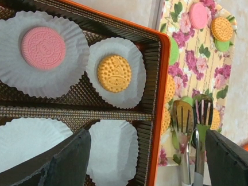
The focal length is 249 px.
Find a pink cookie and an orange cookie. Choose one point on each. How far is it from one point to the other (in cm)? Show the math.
Pink cookie: pixel (43, 48), depth ~ 25.6 cm
Orange cookie: pixel (114, 73), depth ~ 31.5 cm
Gap in the image plane ~ 6.8 cm
Depth gap = 31.5 - 25.6 = 5.9 cm
Straight-line distance = sqrt(gap in the image plane**2 + depth gap**2) = sqrt(6.8**2 + 5.9**2) = 9.0 cm
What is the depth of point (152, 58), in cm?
33.4
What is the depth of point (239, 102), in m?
0.577
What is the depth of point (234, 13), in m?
0.526
